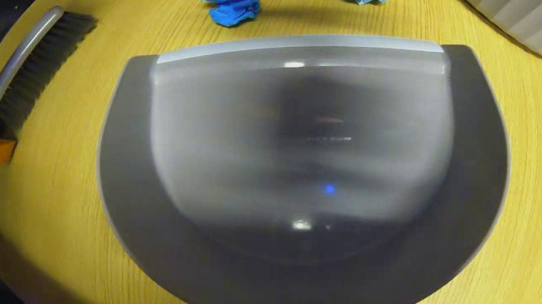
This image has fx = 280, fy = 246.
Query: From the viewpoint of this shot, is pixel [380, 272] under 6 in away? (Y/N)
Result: Y
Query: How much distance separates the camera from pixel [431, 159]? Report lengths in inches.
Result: 5.2 in
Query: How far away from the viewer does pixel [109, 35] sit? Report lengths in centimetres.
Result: 18.7 cm
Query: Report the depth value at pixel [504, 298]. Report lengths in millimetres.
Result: 100 mm
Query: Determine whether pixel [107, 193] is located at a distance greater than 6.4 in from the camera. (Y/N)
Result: N
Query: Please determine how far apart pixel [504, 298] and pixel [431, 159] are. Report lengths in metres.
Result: 0.127 m
